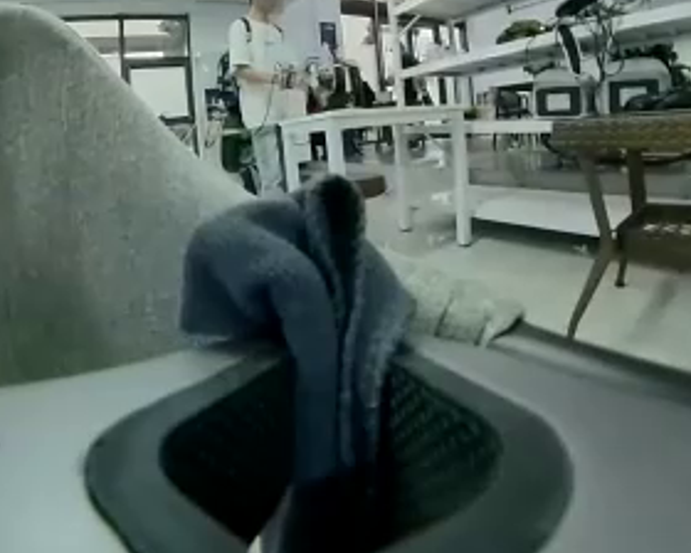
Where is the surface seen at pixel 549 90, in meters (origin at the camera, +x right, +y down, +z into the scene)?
(1.029, -0.853, 1.533)

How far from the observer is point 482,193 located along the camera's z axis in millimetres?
2384

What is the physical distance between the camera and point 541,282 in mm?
1542

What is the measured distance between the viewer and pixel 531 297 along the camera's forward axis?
4.762 feet

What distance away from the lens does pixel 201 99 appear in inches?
172.01

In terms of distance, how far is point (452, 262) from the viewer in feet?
6.263

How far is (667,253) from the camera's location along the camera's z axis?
82.3 cm

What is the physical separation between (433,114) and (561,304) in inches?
41.21

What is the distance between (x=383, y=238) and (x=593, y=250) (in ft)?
4.083

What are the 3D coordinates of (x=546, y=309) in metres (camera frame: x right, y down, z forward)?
(0.746, 0.156, 1.349)

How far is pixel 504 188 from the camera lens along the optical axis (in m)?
2.393

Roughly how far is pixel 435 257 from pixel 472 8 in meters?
1.674

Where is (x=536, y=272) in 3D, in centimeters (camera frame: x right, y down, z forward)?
(86.9, 1.9, 163.6)

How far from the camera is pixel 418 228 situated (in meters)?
2.517

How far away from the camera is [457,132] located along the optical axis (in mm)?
1772

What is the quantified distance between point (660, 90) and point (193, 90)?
4.976 m
